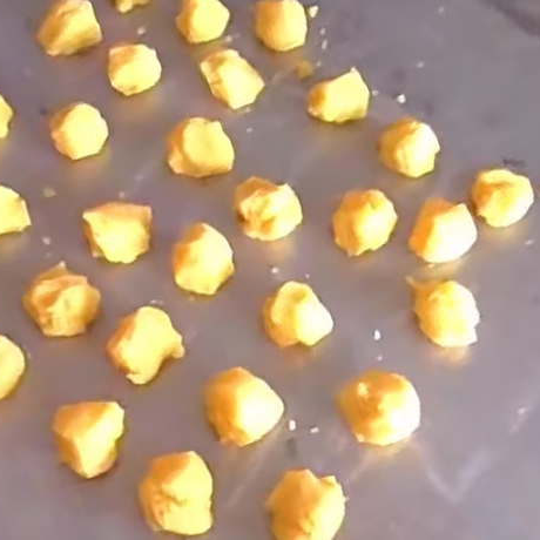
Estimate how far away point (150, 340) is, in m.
0.387
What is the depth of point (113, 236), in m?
0.420
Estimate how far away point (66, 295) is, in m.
0.399
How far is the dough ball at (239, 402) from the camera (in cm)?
38.8
